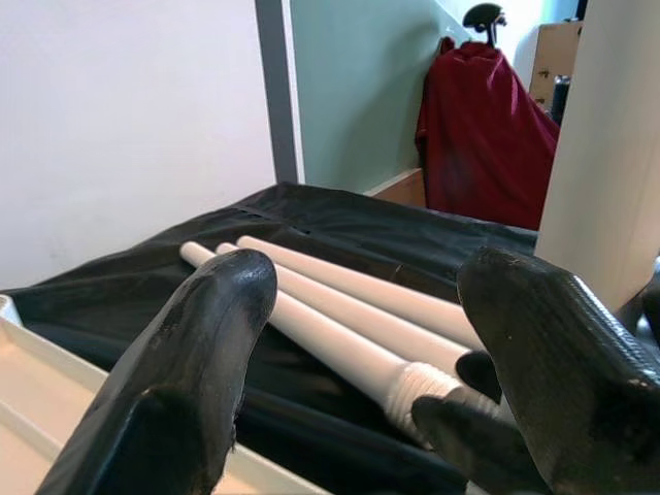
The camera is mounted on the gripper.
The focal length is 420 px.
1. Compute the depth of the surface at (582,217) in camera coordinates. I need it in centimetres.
12.5 cm
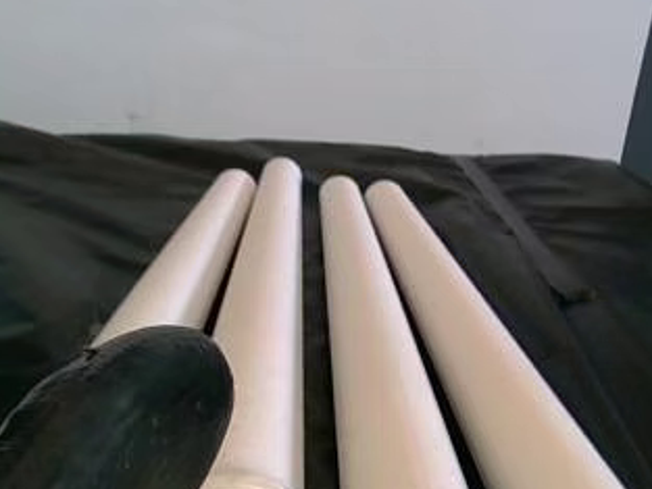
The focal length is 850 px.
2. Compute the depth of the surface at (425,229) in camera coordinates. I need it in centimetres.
39.2 cm
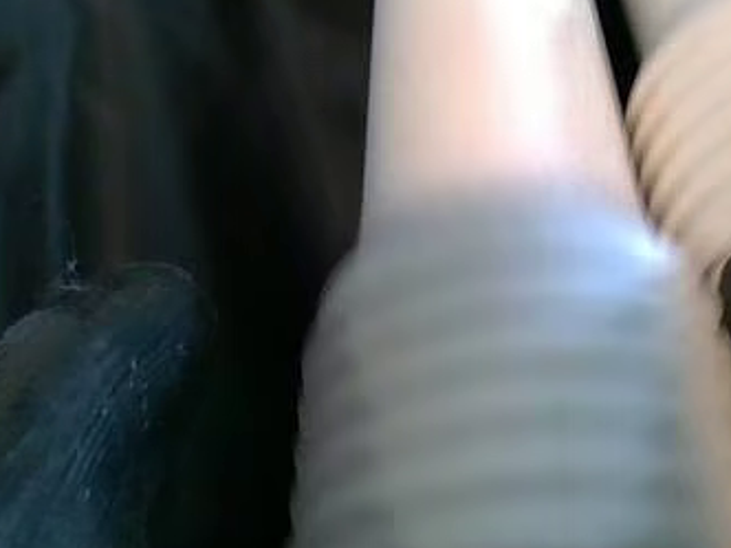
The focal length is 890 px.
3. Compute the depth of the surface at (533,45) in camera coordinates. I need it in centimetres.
10.5 cm
